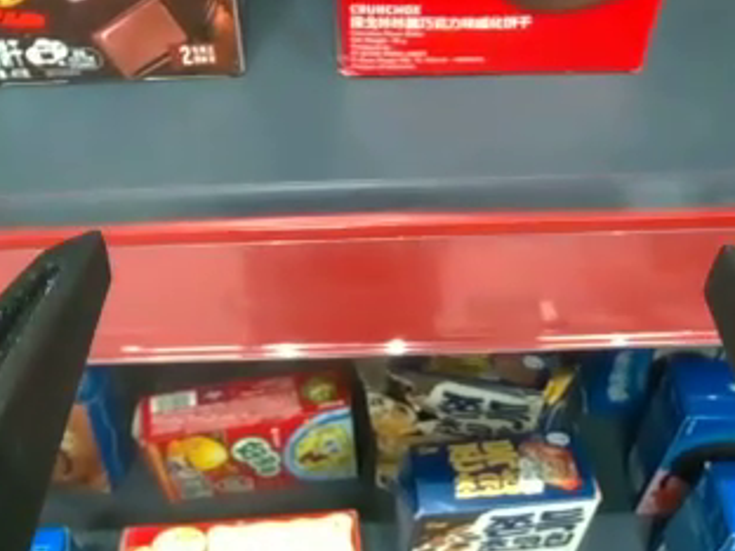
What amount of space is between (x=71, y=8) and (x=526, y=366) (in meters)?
0.325

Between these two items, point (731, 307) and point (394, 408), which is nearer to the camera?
point (731, 307)

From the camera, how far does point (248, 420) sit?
0.507m

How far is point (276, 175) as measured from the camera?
0.741 ft

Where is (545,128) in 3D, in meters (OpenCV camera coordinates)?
(0.054, -0.045, 0.241)

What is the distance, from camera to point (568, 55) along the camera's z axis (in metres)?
0.253

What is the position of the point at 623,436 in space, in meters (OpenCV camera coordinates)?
(0.191, 0.121, 0.586)

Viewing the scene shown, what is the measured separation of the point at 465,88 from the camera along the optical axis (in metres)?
0.254

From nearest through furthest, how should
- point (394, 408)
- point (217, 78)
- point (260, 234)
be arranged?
point (260, 234) → point (217, 78) → point (394, 408)

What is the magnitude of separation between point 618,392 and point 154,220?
443 mm

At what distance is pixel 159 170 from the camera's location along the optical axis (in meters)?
0.228

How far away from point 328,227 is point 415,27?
75mm

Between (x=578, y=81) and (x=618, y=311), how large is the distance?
8.1cm

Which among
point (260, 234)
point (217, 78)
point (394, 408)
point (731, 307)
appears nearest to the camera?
point (731, 307)

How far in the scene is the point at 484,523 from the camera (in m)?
0.430

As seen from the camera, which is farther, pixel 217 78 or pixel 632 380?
pixel 632 380

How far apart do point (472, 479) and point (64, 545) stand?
0.240 metres

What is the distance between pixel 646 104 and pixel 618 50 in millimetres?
20

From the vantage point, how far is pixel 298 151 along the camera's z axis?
23.3cm

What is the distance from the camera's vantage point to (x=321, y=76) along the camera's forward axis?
0.258 metres

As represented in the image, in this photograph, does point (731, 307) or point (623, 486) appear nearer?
point (731, 307)

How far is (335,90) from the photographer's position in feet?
0.831

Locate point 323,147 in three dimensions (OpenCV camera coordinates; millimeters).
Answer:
(-13, -38, 234)
